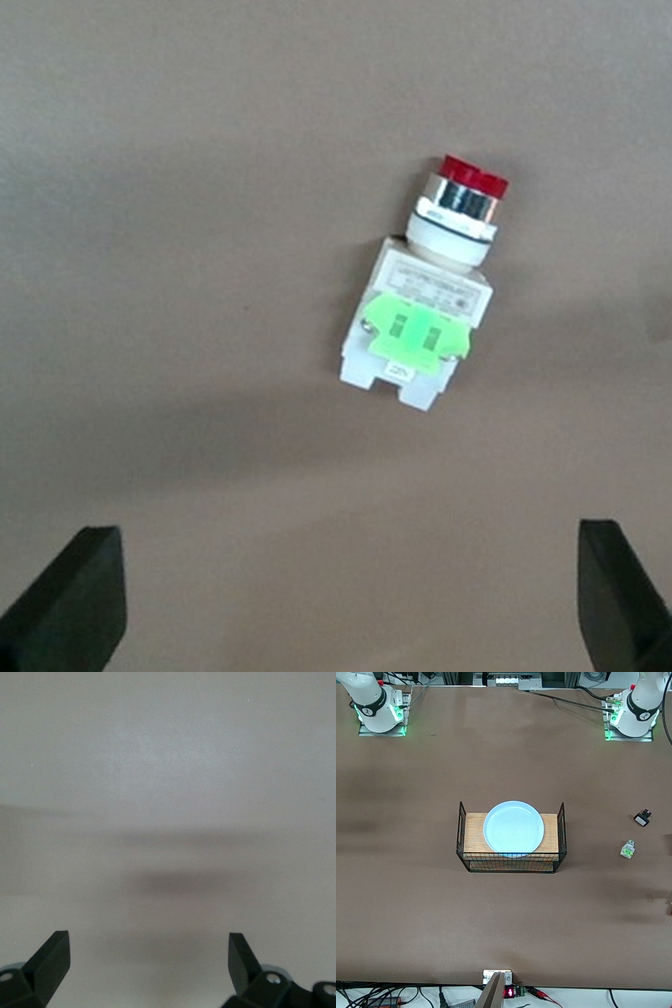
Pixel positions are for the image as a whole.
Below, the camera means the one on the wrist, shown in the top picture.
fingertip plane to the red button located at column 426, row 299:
8.9 centimeters.
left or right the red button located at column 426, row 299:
Right.
